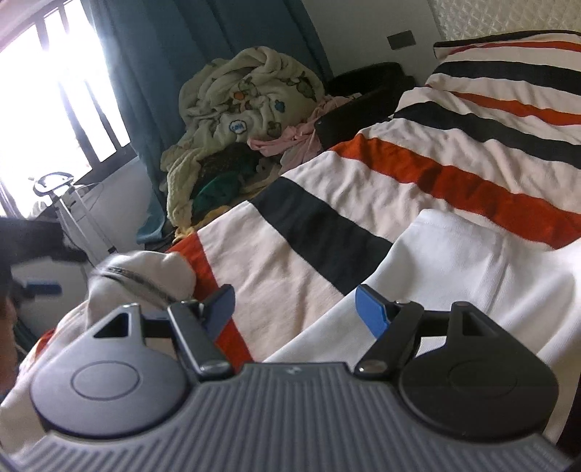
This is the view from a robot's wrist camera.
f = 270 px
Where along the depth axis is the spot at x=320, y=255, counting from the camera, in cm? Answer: 33.8 centimeters
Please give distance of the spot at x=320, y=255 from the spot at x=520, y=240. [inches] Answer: 9.7 inches
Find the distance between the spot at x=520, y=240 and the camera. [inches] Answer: 8.7 inches
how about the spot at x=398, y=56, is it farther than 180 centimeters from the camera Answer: no
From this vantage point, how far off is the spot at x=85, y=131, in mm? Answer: 1244 millimeters
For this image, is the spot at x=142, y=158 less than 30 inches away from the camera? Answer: no
